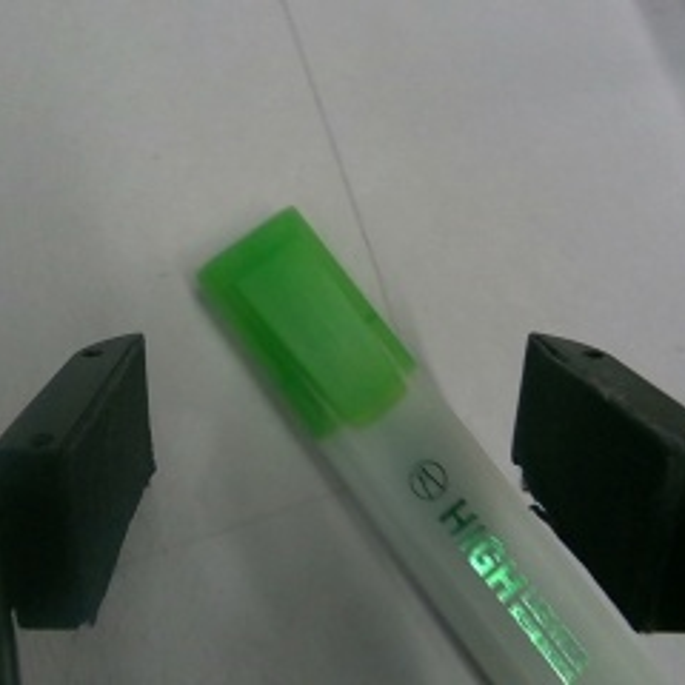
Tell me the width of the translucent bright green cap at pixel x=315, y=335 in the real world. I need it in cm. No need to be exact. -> 2 cm
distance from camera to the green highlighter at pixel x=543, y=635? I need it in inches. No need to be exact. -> 4 in
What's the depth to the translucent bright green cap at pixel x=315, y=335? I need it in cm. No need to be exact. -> 11 cm
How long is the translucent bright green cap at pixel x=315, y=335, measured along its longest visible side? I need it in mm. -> 41 mm
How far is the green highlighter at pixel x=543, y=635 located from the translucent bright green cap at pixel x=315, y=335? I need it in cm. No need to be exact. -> 7 cm
